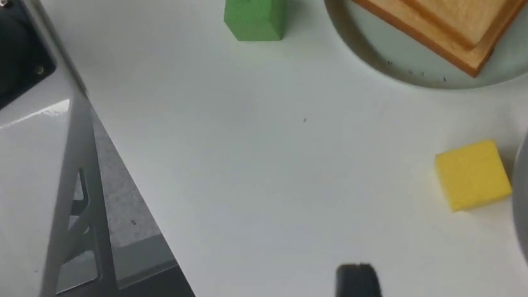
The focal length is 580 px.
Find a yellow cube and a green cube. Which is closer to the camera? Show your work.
Yellow cube: at (472, 174), depth ~ 34.6 cm
Green cube: at (256, 0), depth ~ 40.2 cm
Depths: 34.6 < 40.2
Closer: yellow cube
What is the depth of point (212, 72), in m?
0.44
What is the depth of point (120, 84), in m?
0.46
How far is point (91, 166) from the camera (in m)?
0.50
